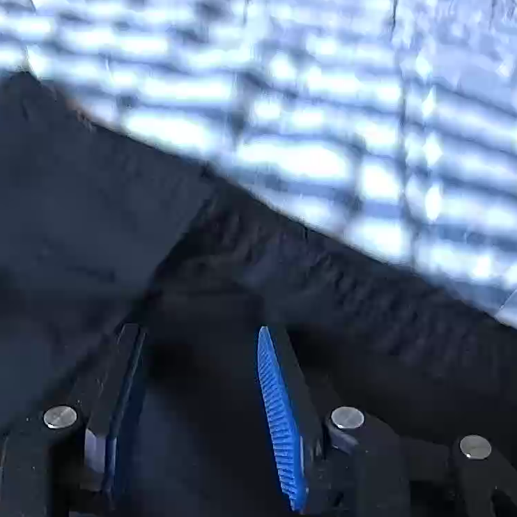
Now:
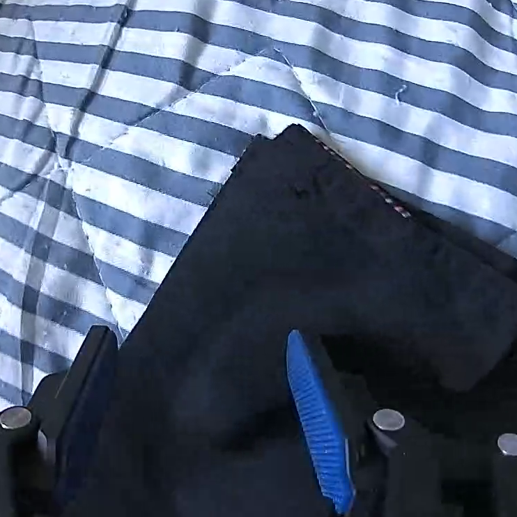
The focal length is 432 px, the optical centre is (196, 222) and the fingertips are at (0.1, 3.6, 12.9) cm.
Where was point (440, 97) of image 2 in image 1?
[149, 66]
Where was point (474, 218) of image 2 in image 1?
[173, 142]
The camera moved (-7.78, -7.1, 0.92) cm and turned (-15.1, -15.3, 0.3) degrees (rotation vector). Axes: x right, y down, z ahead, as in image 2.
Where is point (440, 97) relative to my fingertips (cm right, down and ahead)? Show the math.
Same point in image 1: (149, 66)
Lens distortion: large, but it mostly cancels out here
Without the rotation = (149, 66) rotated by (15.1, 15.3, -0.3) degrees = (266, -82)
Shift in y = -82 - 97 = -179 px
Pixels from centre = -82 - 222 = -304 px
Depth = (focal length · move down - pixels from centre · move ahead) / shift = (432 · (-7.1) - (-304) · 0.92) / (-179) = (-3067.2 - (-279.68)) / (-179) = -2787.52 / (-179) = 15.6 cm
Right of the camera ≈ 10.3 cm
Down from the camera ≈ -5.3 cm
From the fingertips = (right, down, depth) - fingertips = (10.3, -5.3, 15.6) - (0.1, 3.6, 12.9) = (10.2, -8.9, 2.7) cm
Would the fingertips close on that exact spot? no
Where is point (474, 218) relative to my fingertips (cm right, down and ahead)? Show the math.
Same point in image 1: (173, 142)
Lens distortion: large, but it mostly cancels out here
Without the rotation = (173, 142) rotated by (15.1, 15.3, -0.3) degrees = (293, 11)
Shift in y = 11 - 218 = -207 px
Pixels from centre = 11 - 222 = -211 px
Depth = (focal length · move down - pixels from centre · move ahead) / shift = (432 · (-7.1) - (-211) · 0.92) / (-207) = (-3067.2 - (-194.12)) / (-207) = -2873.08 / (-207) = 13.9 cm
Right of the camera ≈ 10.6 cm
Down from the camera ≈ -0.2 cm
From the fingertips = (right, down, depth) - fingertips = (10.6, -0.2, 13.9) - (0.1, 3.6, 12.9) = (10.5, -3.8, 1.0) cm
Would the fingertips close on that exact spot? no
